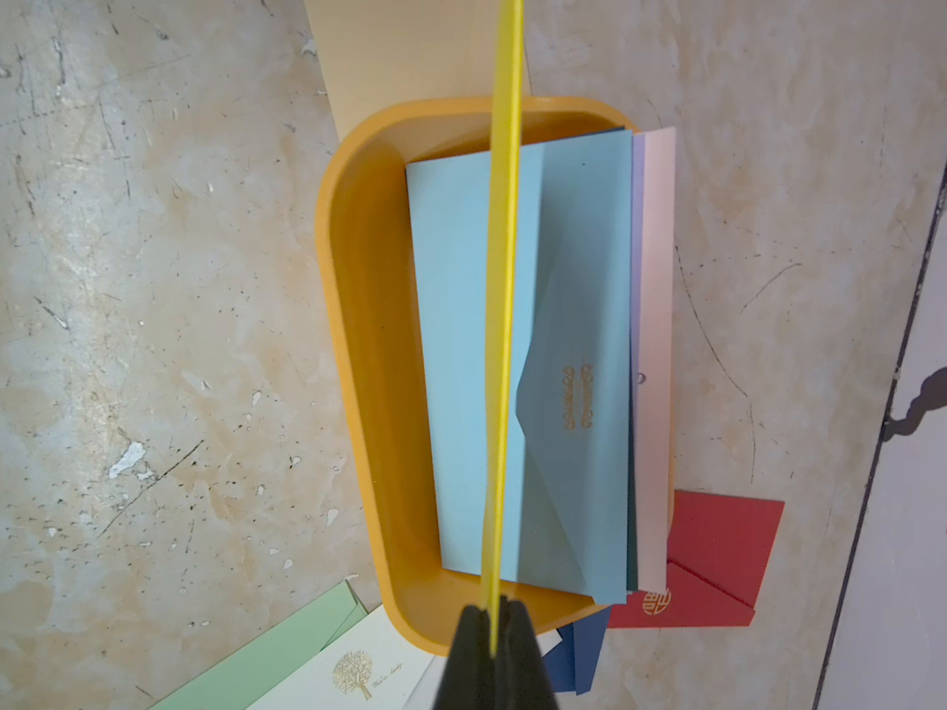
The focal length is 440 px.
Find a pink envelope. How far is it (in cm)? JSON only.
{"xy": [654, 273], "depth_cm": 20.7}
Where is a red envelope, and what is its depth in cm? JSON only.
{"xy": [720, 544], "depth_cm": 36.6}
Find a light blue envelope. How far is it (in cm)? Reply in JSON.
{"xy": [460, 340], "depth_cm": 23.2}
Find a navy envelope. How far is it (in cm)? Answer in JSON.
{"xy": [581, 653], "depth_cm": 33.3}
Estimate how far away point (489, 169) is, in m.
0.207
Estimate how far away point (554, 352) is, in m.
0.211
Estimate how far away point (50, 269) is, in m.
0.202
